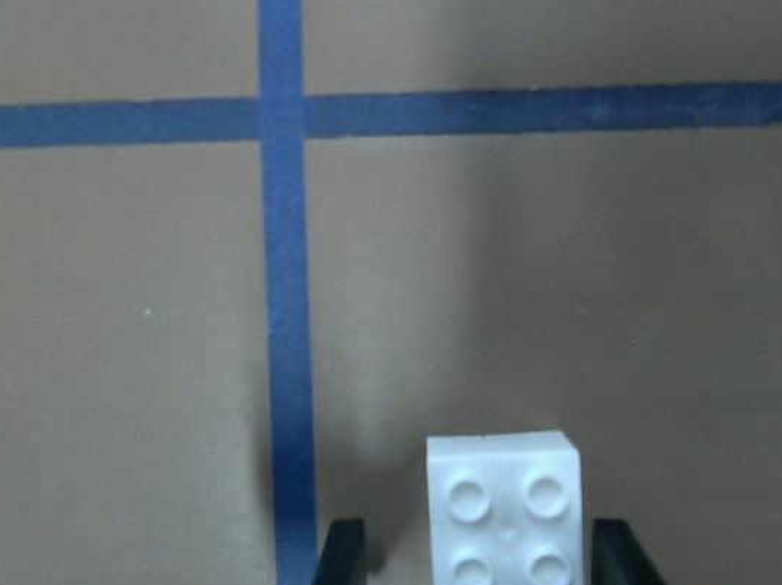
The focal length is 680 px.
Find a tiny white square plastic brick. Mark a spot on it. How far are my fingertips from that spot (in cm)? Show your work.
Where the fingertips would meet: at (484, 548), depth ~ 16.0 cm
Tiny white square plastic brick: at (505, 491), depth ~ 14.7 cm
Ahead = object depth - fingertip depth = 14.7 - 16.0 = -1.3 cm
Right of the fingertips ~ 0.3 cm
Down from the fingertips ~ -1.7 cm
Distance = sqrt(ahead**2 + right**2 + down**2) = sqrt((-1.3)**2 + 0.3**2 + (-1.7)**2) = 2.2 cm
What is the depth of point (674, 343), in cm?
16.4
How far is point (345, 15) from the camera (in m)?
0.16
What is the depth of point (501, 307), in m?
0.16
